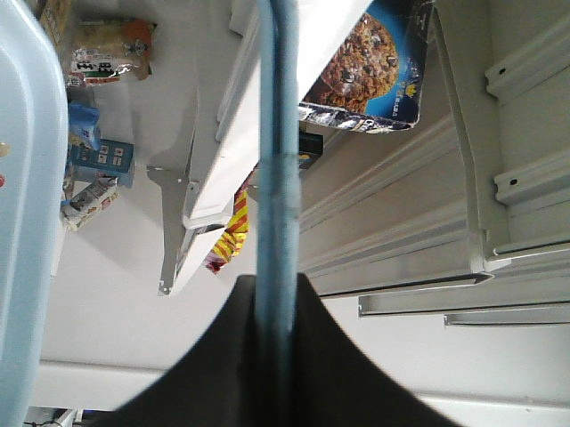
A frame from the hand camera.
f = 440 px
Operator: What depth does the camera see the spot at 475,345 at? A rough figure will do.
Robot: 148 centimeters
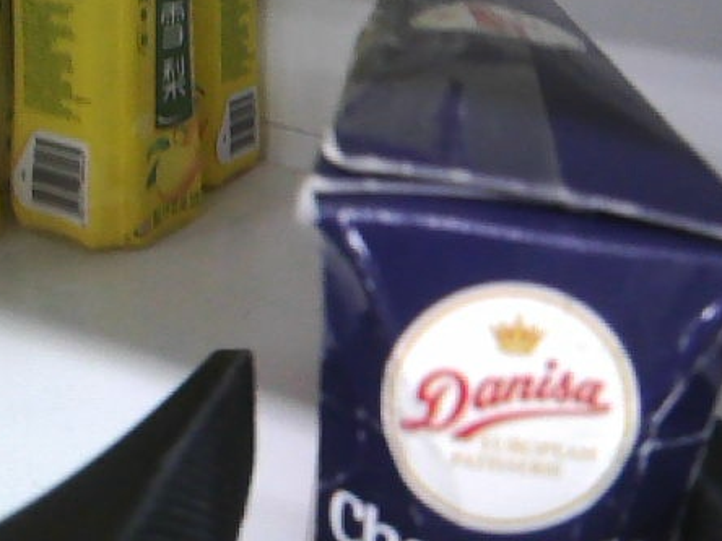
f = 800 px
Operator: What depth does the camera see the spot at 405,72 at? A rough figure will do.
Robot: 10 centimeters
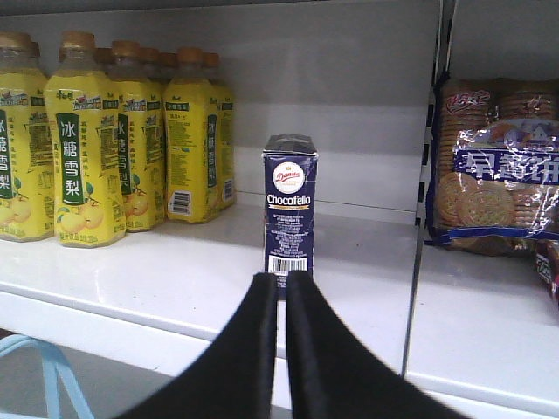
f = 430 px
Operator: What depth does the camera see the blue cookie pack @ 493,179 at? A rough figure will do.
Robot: 44 centimeters
